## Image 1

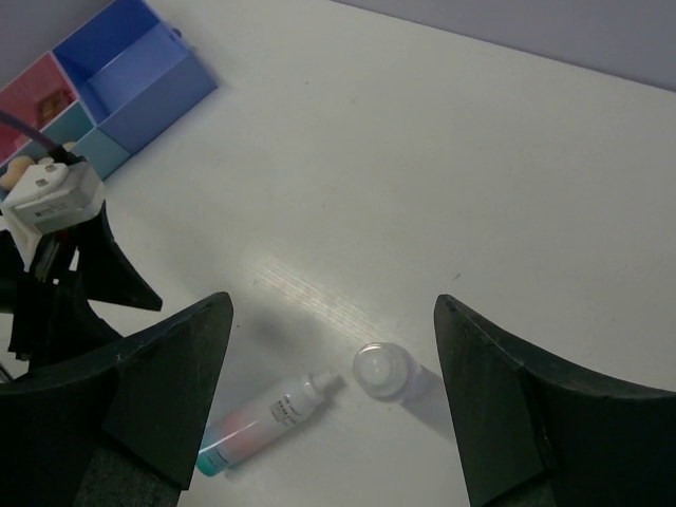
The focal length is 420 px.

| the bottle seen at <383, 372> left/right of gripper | right |
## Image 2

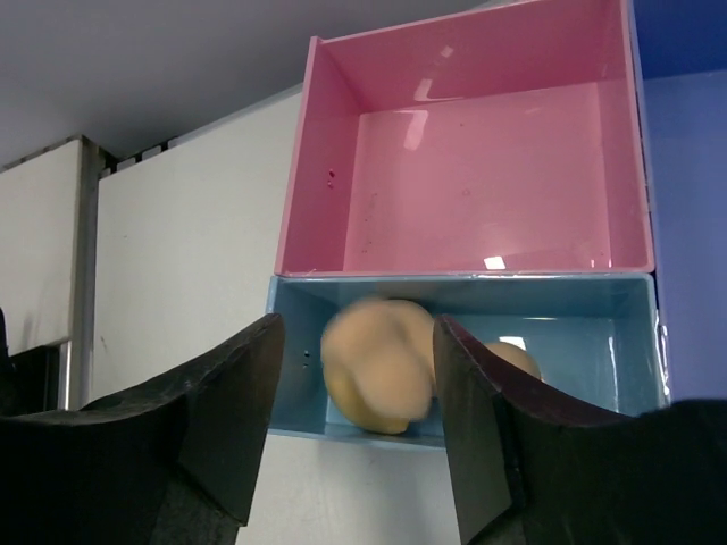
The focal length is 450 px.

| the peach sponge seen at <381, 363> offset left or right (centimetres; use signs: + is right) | 0.9 |
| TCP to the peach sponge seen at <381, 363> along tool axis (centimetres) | 2.1 |
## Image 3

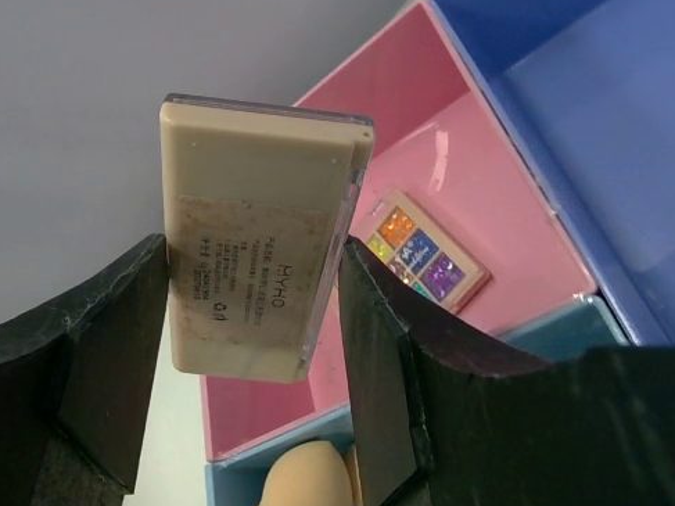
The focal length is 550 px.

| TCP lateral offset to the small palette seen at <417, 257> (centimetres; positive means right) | 7.7 |
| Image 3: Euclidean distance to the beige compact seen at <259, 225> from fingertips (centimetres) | 2.1 |
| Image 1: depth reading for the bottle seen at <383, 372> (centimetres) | 27.2 |
